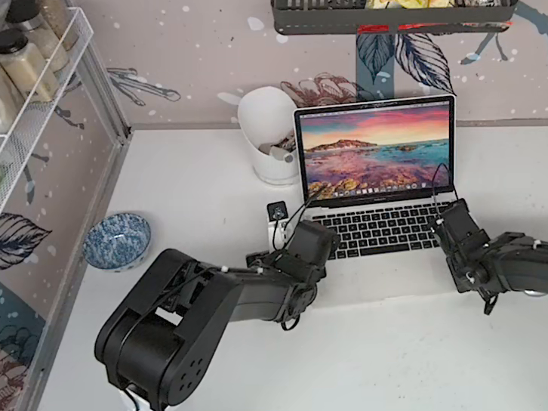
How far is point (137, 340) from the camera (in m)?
0.505
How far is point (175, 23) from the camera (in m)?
1.089
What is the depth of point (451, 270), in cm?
92.2
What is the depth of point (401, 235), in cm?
103.7
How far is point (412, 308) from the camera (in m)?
0.957
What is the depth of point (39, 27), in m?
0.833
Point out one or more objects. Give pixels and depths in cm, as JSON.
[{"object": "white wire spice shelf", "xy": [23, 43], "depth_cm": 76.3}]
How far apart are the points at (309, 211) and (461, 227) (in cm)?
35.7
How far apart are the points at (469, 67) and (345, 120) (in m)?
0.338
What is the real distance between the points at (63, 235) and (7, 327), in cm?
24.5
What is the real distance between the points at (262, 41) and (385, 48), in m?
0.257
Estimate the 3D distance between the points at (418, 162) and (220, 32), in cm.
47.3
